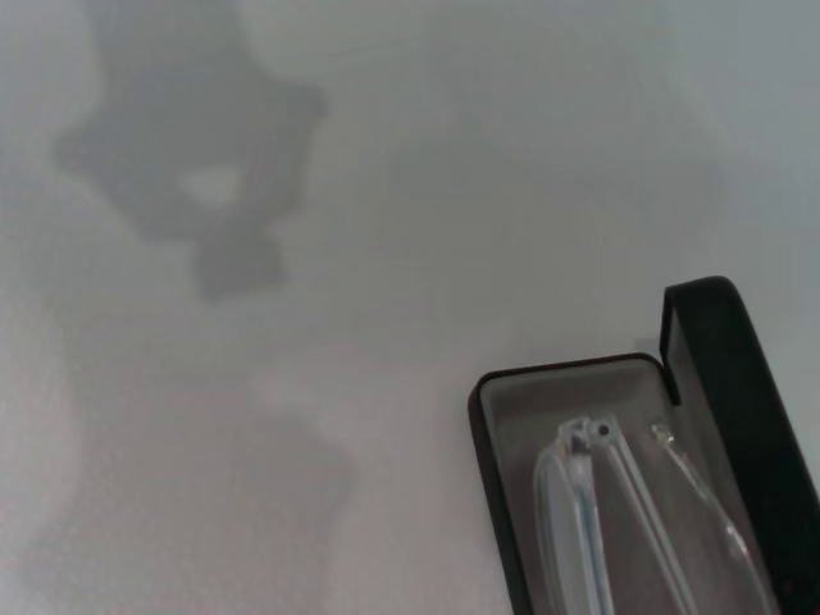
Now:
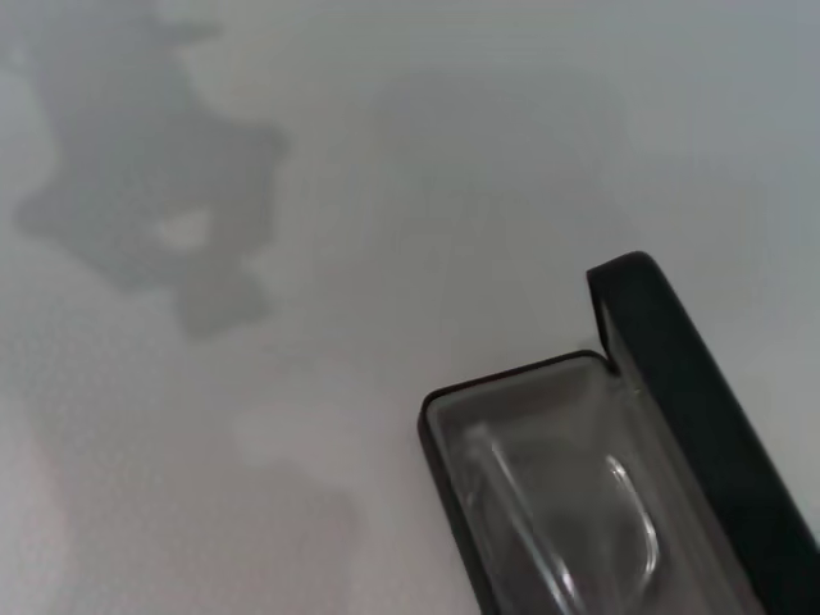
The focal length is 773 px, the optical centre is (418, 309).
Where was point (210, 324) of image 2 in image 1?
[282, 278]
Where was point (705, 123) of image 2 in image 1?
[790, 130]
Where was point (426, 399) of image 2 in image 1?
[481, 378]
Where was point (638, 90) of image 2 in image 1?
[728, 86]
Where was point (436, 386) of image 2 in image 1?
[492, 368]
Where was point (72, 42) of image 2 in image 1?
out of view
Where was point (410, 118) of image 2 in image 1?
[496, 89]
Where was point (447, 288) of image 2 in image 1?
[513, 271]
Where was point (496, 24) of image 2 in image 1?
out of view
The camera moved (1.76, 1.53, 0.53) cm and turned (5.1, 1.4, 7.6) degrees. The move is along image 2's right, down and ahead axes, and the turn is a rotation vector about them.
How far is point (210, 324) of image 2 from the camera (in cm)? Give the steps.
In image 1: (282, 278)
Lens distortion: small
Corrected for the turn = (282, 278) rotated by (-5.1, -1.4, -7.6) degrees = (264, 366)
Disparity in x = 264 - 210 = 54 px
Pixels from centre = 264 - 418 = -154 px
Depth = (focal length × move right - pixels from centre × move ahead) / disparity = (773 × 1.76 - (-154) × 0.53) / 54 = (1360.48 - (-81.62)) / 54 = 1442.1 / 54 = 26.7 cm
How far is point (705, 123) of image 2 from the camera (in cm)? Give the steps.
In image 1: (790, 130)
Lens distortion: small
Corrected for the turn = (790, 130) rotated by (-5.1, -1.4, -7.6) degrees = (739, 158)
Disparity in y = 158 - 123 = 35 px
Pixels from centre = 158 - 309 = -151 px
Depth = (focal length × move down - pixels from centre × move ahead) / disparity = (773 × 1.53 - (-151) × 0.53) / 35 = (1182.69 - (-80.03)) / 35 = 1262.72 / 35 = 36.1 cm
